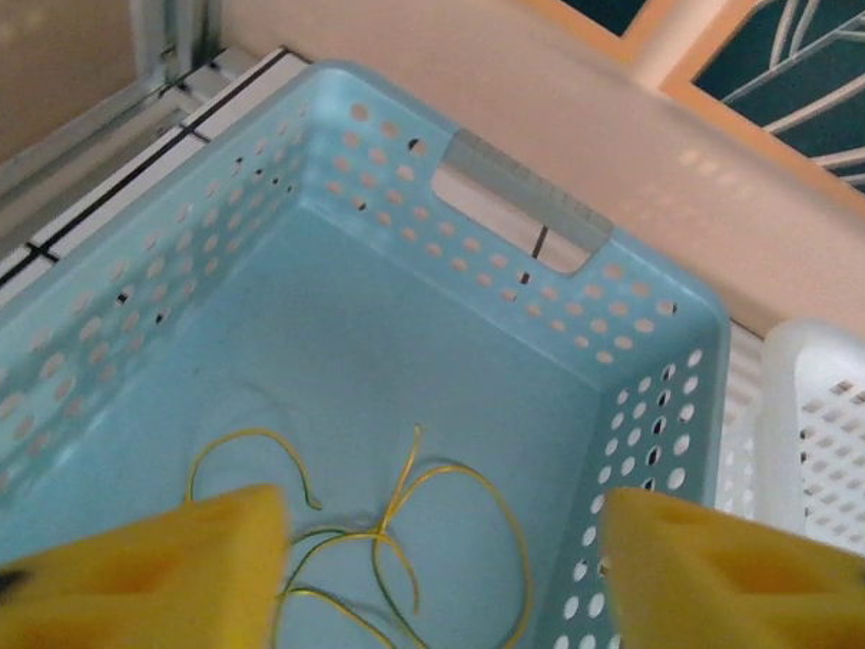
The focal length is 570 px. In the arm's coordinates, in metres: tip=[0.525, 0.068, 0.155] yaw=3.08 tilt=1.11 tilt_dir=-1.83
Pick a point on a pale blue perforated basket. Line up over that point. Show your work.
Pale blue perforated basket: pixel (291, 287)
Spot straight below the gripper: (293, 611)
Gap right in the picture: about -0.021 m
Gap up in the picture: about 0.135 m
Picture right, in the arm's axes = (cos(yaw), sin(yaw)) = (cos(3.08), sin(3.08)) = (-0.998, 0.062)
Picture up, in the arm's axes = (-sin(yaw), cos(yaw)) = (-0.062, -0.998)
Move = gap right * picture right + gap up * picture up = -0.021 * (-0.998, 0.062) + 0.135 * (-0.062, -0.998) = (0.013, -0.136) m
Target = tip + move = (0.525, 0.068) + (0.013, -0.136) = (0.538, -0.068) m
Length of the move = sqrt(0.013^2 + (-0.136)^2) = 0.137 m
Lined up already (within 0.02 m)? 0.137 >= 0.02, so no
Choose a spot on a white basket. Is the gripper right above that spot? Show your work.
White basket: pixel (814, 476)
Spot straight below the gripper: (293, 611)
Gap right in the picture: about 0.236 m
Gap up in the picture: about 0.065 m
Picture right, in the arm's axes = (cos(yaw), sin(yaw)) = (cos(3.08), sin(3.08)) = (-0.998, 0.062)
Picture up, in the arm's axes = (-sin(yaw), cos(yaw)) = (-0.062, -0.998)
Move = gap right * picture right + gap up * picture up = 0.236 * (-0.998, 0.062) + 0.065 * (-0.062, -0.998) = (-0.240, -0.050) m
Target = tip + move = (0.525, 0.068) + (-0.240, -0.050) = (0.285, 0.018) m
Length of the move = sqrt((-0.240)^2 + (-0.050)^2) = 0.245 m
Lined up (within 0.02 m)? 0.245 >= 0.02, so no
